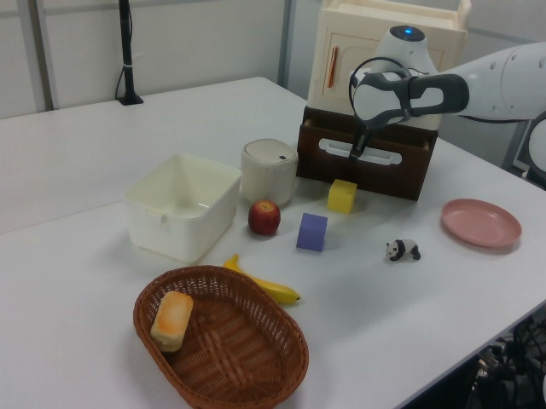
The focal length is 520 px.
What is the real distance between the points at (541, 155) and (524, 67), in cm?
14.9
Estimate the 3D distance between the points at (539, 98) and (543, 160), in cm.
11.5
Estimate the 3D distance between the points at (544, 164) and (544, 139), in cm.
3.2
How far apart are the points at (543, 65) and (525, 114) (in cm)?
7.9
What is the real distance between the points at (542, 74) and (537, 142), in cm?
11.1
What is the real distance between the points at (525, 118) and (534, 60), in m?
0.089
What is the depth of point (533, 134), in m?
0.661
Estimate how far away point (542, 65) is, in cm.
69.5
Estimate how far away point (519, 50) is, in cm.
74.1
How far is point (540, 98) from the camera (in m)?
0.705
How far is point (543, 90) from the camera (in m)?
0.697
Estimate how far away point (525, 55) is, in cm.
72.3
